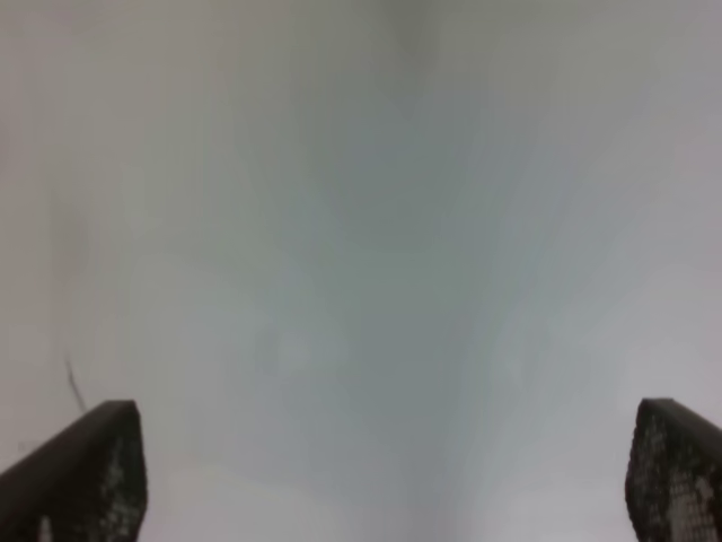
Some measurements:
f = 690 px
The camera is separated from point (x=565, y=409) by 26 centimeters.
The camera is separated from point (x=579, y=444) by 26 centimeters.
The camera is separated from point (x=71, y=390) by 27 centimeters.
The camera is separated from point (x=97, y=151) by 23 centimeters.
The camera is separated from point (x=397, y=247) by 24 centimeters.
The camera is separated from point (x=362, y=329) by 25 centimeters.
